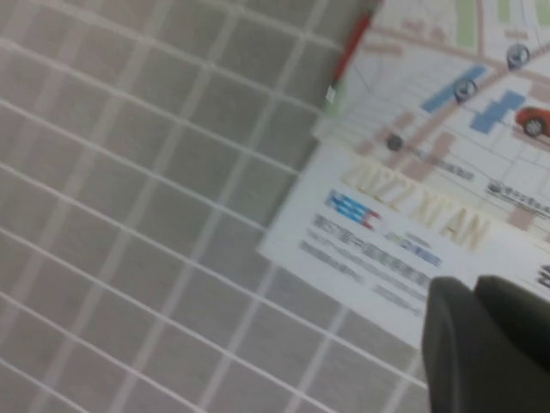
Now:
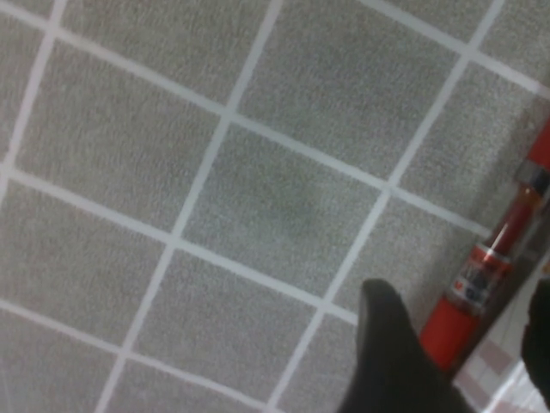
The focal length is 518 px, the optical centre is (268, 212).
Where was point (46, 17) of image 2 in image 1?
out of view
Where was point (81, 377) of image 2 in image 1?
[175, 76]
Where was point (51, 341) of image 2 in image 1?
[164, 56]
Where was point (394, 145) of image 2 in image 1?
out of view
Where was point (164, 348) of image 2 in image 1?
[215, 56]
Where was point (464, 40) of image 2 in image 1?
out of view
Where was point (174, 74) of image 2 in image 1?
out of view
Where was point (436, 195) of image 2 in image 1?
out of view
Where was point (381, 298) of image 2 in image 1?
on the gripper
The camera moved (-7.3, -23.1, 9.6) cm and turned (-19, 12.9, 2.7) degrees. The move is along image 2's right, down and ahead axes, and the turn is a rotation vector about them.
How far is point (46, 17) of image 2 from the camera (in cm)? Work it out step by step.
Match in image 1: out of view, so can't triangulate
Depth by eye ~ 13.0 cm
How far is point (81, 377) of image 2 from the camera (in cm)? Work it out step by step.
Match in image 1: (175, 76)
Lens distortion: small
Corrected for the turn = (175, 76) rotated by (19, -12.9, -2.7) degrees = (5, -146)
Shift in y = -146 - 377 = -523 px
Pixels from centre = -146 - 212 = -358 px
Depth = (focal length * move down - pixels from centre * move ahead) / shift = (518 * (-23.1) - (-358) * 9.6) / (-523) = (-11965.8 - (-3436.8)) / (-523) = -8529 / (-523) = 16.3 cm
